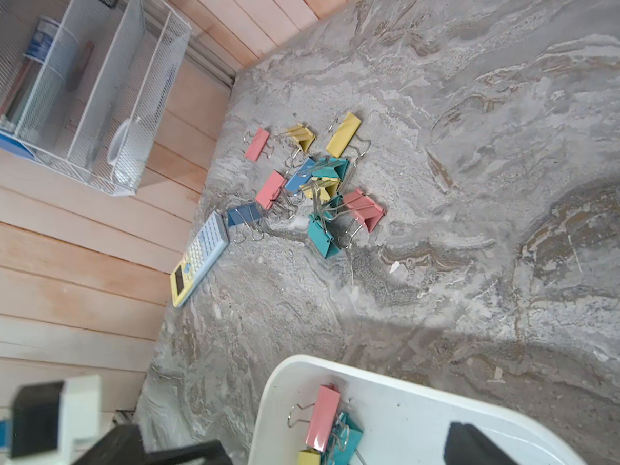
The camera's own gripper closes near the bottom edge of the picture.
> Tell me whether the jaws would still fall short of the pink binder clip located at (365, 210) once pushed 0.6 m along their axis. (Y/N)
N
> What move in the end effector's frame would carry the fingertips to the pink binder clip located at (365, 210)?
right 0.07 m, then down 0.05 m, then forward 0.29 m
